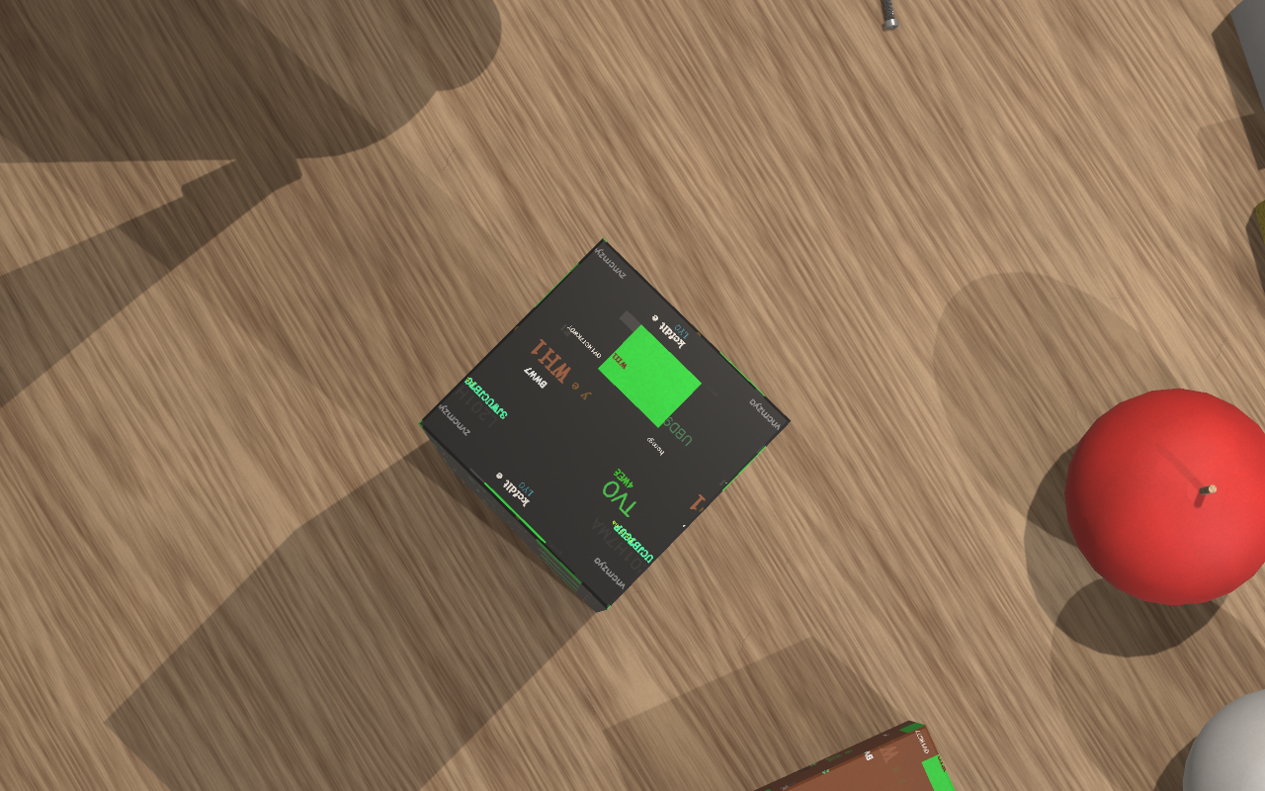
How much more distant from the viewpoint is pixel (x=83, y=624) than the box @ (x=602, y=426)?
around 17.1 centimetres
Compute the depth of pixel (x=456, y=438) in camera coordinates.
around 57.1 centimetres
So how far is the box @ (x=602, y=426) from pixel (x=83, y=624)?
around 25.3 centimetres
